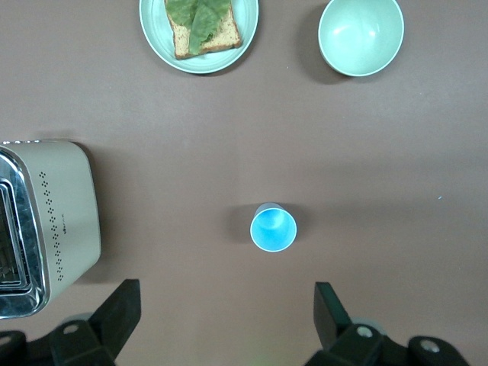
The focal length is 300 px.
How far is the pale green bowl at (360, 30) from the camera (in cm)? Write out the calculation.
Physical size ≈ 13.1 cm
Edges: (319, 38), (402, 38)
Size in pixels = 402 − 319 = 83 px
Distance from the camera = focal length × physical size ÷ size in pixels = 300 × 13.1 ÷ 83 = 47.3 cm
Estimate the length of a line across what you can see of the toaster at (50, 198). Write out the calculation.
Physical size ≈ 24.8 cm
Edges: (50, 141), (50, 300)
Size in pixels = 300 − 141 = 159 px
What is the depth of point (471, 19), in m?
0.510
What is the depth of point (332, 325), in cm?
11.7
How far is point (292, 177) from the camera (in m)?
0.563
